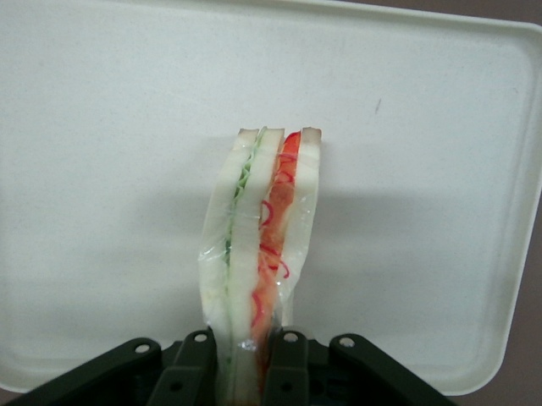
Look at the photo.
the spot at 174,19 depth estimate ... 19.7 cm
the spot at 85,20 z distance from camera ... 19.4 cm
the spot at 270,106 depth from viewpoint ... 21.1 cm
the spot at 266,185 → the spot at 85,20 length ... 15.8 cm
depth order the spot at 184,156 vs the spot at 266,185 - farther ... The spot at 184,156
